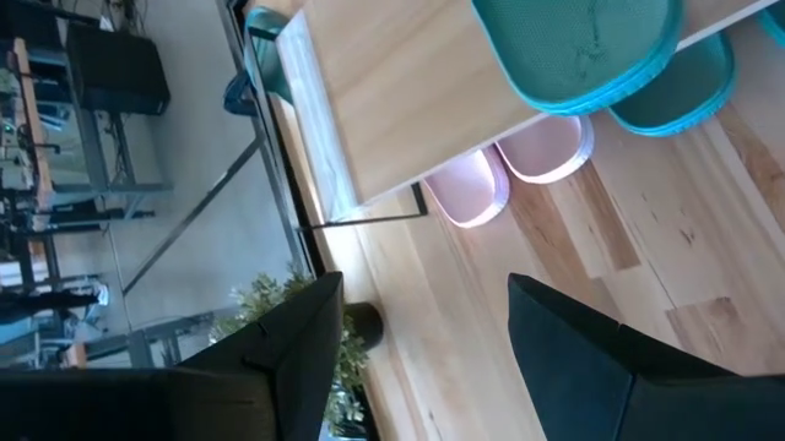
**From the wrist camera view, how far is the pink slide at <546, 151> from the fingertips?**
~27.7 cm

